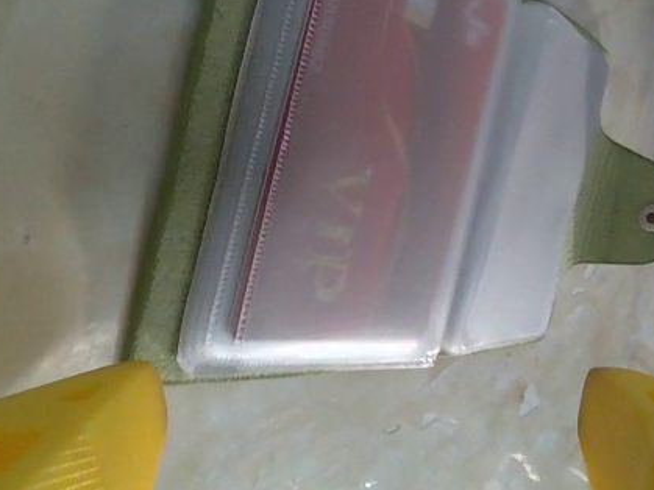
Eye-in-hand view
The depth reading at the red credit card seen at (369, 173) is 131 millimetres.
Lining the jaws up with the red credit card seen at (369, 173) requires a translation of 1 millimetre to the left and 14 millimetres up.
